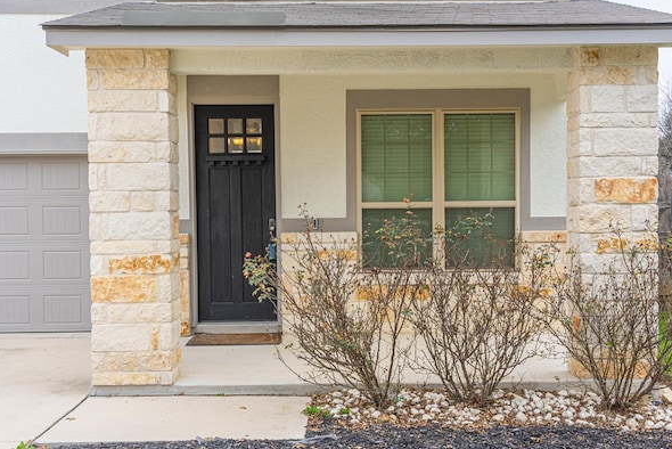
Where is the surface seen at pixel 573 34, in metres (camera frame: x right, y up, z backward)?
(1.90, 1.52, -5.48)

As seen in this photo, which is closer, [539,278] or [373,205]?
[539,278]

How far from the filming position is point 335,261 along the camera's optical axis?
552 centimetres

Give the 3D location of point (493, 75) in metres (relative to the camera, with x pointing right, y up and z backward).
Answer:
(1.80, 1.69, -7.82)

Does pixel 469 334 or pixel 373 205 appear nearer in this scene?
pixel 469 334

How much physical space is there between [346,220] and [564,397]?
10.6ft

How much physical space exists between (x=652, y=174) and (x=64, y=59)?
21.3 feet

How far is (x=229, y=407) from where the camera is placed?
219 inches

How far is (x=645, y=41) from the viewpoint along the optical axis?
544 centimetres

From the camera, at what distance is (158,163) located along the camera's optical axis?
19.0 ft

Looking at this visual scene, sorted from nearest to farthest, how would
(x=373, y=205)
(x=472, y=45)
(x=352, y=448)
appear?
(x=352, y=448), (x=472, y=45), (x=373, y=205)

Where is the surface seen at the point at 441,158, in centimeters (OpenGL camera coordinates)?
(122, 76, -793)

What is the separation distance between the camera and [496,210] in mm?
8004

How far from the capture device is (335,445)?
15.5 ft

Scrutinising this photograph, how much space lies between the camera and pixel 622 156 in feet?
18.9

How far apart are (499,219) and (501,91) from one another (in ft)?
4.82

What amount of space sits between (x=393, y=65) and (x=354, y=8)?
3.37ft

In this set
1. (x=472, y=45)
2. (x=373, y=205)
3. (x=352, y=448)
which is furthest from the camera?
(x=373, y=205)

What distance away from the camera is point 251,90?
797 cm

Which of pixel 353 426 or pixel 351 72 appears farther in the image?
pixel 351 72

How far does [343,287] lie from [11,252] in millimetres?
5079

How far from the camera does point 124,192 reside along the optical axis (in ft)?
19.0

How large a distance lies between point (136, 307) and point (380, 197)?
10.7ft
